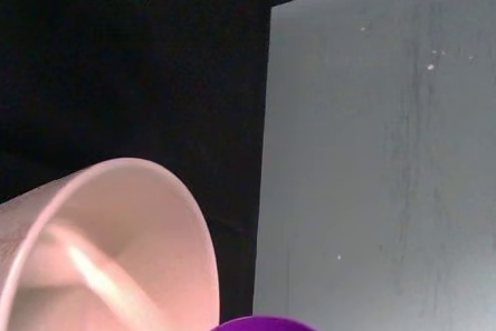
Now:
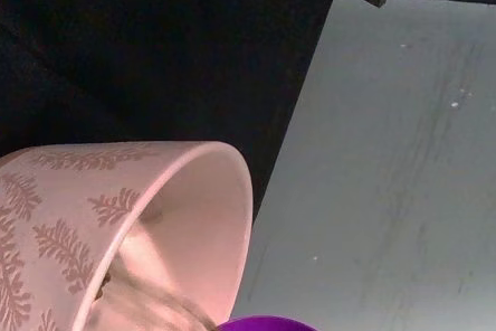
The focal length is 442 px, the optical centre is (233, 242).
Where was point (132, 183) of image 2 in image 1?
[28, 215]
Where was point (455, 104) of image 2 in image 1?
[431, 66]
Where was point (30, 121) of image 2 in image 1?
out of view
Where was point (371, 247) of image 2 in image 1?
[391, 230]
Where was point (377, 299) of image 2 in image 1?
[412, 279]
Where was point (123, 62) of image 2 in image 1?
[49, 118]
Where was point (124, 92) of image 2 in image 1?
[60, 145]
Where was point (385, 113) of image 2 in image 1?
[366, 97]
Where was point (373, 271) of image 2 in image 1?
[400, 252]
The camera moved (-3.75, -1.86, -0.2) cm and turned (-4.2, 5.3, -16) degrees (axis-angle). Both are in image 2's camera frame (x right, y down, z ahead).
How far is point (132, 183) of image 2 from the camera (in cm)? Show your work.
In image 1: (28, 215)
Lens distortion: small
With the camera's turn undone = (28, 215) rotated by (4.2, -5.3, 16) degrees = (-5, 116)
Shift in x = -5 - 132 = -137 px
Pixels from centre = -5 - 233 = -238 px
Depth = (focal length * move right - pixels from centre * move ahead) / shift = (442 * (-3.75) - (-238) * (-0.2)) / (-137) = (-1657.5 - 47.6) / (-137) = -1705.1 / (-137) = 12.4 cm
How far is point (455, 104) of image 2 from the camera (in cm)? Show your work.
In image 1: (431, 66)
Lens distortion: small
With the camera's turn undone = (431, 66) rotated by (4.2, -5.3, 16) degrees = (433, 92)
Shift in x = 433 - 455 = -22 px
Pixels from centre = 433 - 233 = 200 px
Depth = (focal length * move right - pixels from centre * move ahead) / shift = (442 * (-3.75) - 200 * (-0.2)) / (-22) = (-1657.5 - (-40)) / (-22) = -1617.5 / (-22) = 73.5 cm
